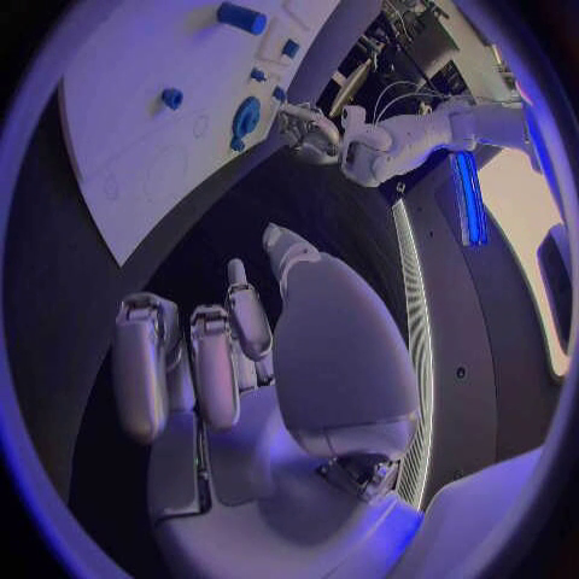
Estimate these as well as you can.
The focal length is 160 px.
### Compare point x=393, y=189 with point x=200, y=138: which one is closer to the camera? Answer in a sentence.
Comparing how far point x=393, y=189 and point x=200, y=138 are from the camera, the nearer is point x=200, y=138.

### From where the camera stands, is point x=379, y=258 or point x=378, y=218 closer? Answer in a sentence.
Depth-wise, of point x=379, y=258 and point x=378, y=218, the nearer is point x=379, y=258.

### What's the length of the vector from point x=379, y=258 to point x=404, y=205 in feet? Roughly is fine. Answer in a sentence.
The straight-line distance between point x=379, y=258 and point x=404, y=205 is 6 ft.

### What's the camera-distance offset of point x=404, y=205 beyond point x=204, y=150 in feet? Roughly is fine. Answer in a sentence.
Point x=404, y=205 sits deeper in the scene than point x=204, y=150, by 7 ft.

### Please give distance of point x=378, y=218 from point x=204, y=150. In feet, please. Roughly is fine. Answer in a sentence.
distance from point x=378, y=218 to point x=204, y=150 is roughly 7 ft

